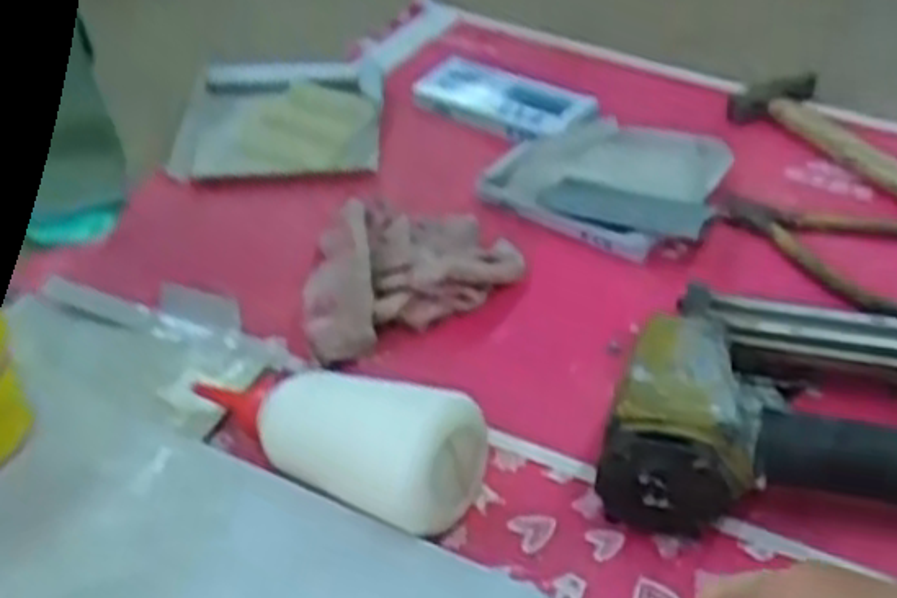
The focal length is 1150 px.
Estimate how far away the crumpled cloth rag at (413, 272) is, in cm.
66.4
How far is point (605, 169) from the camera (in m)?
0.732
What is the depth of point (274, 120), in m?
0.799
